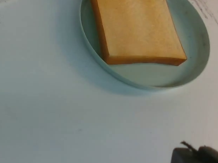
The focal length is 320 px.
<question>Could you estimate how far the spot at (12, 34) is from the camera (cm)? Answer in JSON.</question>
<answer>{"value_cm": 36.9}</answer>
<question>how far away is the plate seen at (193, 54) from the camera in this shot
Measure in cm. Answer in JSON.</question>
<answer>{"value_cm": 45.8}</answer>
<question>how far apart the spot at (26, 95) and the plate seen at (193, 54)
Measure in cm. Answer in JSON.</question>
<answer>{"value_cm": 24.2}</answer>
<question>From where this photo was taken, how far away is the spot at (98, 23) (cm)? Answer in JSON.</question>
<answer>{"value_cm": 38.4}</answer>
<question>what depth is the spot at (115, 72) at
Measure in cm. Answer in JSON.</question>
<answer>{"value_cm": 38.2}</answer>
